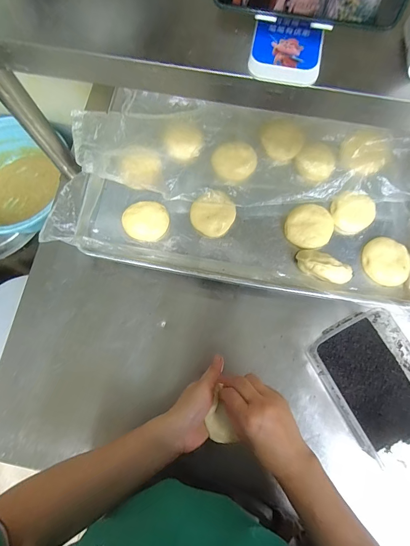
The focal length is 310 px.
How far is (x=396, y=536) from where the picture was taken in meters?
1.285

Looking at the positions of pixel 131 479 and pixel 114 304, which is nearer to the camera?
pixel 131 479

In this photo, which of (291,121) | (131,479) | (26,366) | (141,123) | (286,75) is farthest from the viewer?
(291,121)

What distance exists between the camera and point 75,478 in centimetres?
34.8

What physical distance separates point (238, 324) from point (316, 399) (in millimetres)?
178

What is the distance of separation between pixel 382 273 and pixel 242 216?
269 mm

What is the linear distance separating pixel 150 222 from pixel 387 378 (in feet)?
1.581

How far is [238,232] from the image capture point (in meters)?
0.582

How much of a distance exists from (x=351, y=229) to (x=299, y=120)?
0.238 meters

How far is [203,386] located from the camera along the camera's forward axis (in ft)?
1.357

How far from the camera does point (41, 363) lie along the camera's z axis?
53.5cm

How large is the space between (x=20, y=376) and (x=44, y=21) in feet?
1.656

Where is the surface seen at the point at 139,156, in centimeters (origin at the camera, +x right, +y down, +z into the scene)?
(-10.4, -18.3, 49.0)

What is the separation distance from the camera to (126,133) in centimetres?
45.0

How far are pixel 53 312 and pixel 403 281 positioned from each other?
0.618 metres

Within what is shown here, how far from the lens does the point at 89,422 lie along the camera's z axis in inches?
20.32

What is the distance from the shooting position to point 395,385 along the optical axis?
1.648 feet

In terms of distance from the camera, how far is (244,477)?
1.831ft

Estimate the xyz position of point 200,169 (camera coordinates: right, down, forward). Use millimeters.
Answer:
(-8, -194, 586)

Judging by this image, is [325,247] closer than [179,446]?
No

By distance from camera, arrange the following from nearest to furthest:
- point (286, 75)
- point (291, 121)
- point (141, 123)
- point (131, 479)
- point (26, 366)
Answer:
1. point (286, 75)
2. point (131, 479)
3. point (141, 123)
4. point (26, 366)
5. point (291, 121)

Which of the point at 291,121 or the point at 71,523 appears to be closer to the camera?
the point at 71,523

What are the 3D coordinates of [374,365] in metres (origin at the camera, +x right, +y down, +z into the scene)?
(0.279, 0.152, 0.512)
